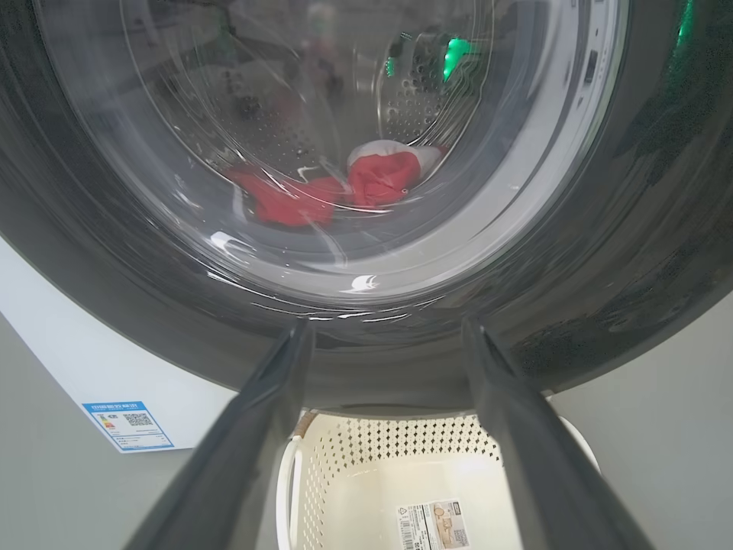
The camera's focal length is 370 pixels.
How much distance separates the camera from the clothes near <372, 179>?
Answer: 37.6 centimetres
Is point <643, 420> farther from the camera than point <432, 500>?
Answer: yes
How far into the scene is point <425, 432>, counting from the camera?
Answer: 49.7 centimetres
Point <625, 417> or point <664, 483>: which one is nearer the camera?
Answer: point <664, 483>
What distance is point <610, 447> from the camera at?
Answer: 52.6 centimetres
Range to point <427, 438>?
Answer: 50.2 centimetres
